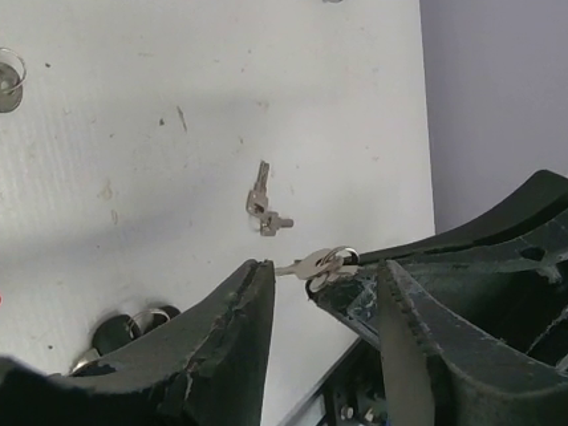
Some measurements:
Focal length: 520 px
A string stretched from point (500,47) to point (364,142) would measure 30 cm.
Point (272,404) is at a depth of 39 cm.
The z-distance from the camera to point (141,33) is 28 cm.
From the viewpoint of this photo, point (364,142) is 52 cm away.
Point (203,143) and point (272,404) sit about 20 cm from each other.
Depth-wise, of point (5,339) and point (500,47), the nearer is point (5,339).
Looking at point (477,7) and point (203,143), the one further back is point (477,7).
Point (477,7) and point (5,339) are 68 cm apart.
